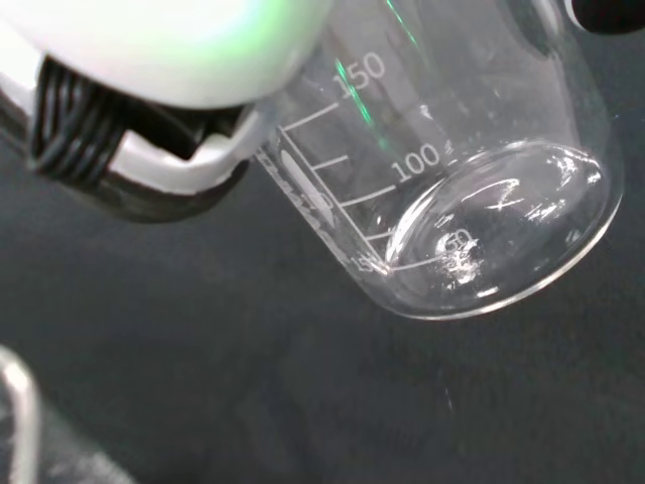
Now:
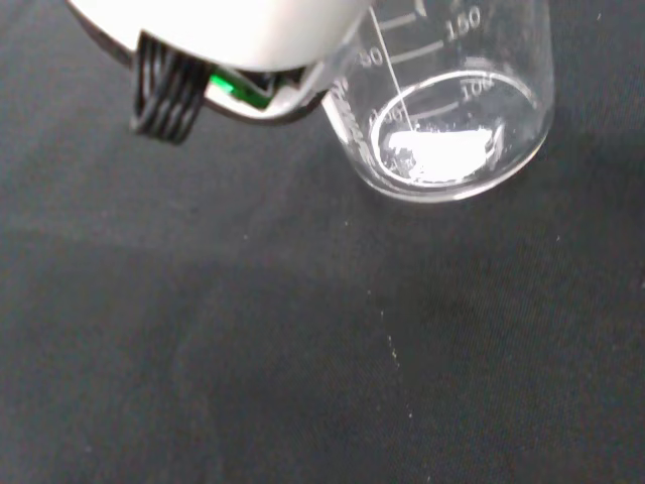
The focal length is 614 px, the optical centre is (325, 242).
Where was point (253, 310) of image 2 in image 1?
[336, 349]
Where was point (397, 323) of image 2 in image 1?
[453, 375]
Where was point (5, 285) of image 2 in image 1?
[112, 297]
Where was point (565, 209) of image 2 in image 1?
[582, 310]
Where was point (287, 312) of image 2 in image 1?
[364, 354]
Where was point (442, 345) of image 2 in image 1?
[488, 397]
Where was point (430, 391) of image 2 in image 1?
[478, 429]
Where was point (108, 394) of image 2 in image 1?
[213, 399]
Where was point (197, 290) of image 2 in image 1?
[287, 327]
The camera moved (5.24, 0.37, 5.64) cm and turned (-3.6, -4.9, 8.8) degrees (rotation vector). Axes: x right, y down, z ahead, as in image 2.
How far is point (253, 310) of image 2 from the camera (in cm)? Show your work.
In image 1: (336, 349)
Lens distortion: small
With the camera's turn undone = (336, 349) rotated by (3.6, 4.9, -8.8) degrees = (402, 303)
Disparity in x = 402 − 253 = 149 px
Pixels from centre = 402 − 325 = 77 px
Depth = (focal length × move right − pixels from centre × move ahead) / disparity = (614 × 5.24 − 77 × 5.64) / 149 = (3217.36 − 434.28) / 149 = 2783.08 / 149 = 18.7 cm
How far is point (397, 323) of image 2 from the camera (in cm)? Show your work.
In image 1: (453, 375)
Lens distortion: small
With the camera's turn undone = (453, 375) rotated by (3.6, 4.9, -8.8) degrees = (523, 312)
Disparity in x = 523 − 397 = 126 px
Pixels from centre = 523 − 325 = 198 px
Depth = (focal length × move right − pixels from centre × move ahead) / disparity = (614 × 5.24 − 198 × 5.64) / 126 = (3217.36 − 1116.72) / 126 = 2100.64 / 126 = 16.7 cm
